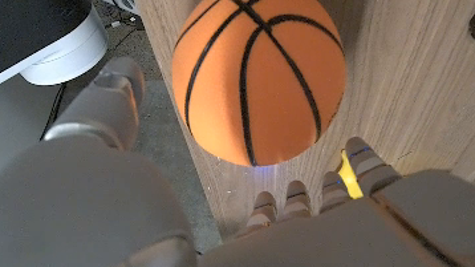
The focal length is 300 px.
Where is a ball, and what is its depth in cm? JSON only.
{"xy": [256, 52], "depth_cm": 15.3}
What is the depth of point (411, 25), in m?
0.245
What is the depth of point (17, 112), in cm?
117.7
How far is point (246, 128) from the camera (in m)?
0.171
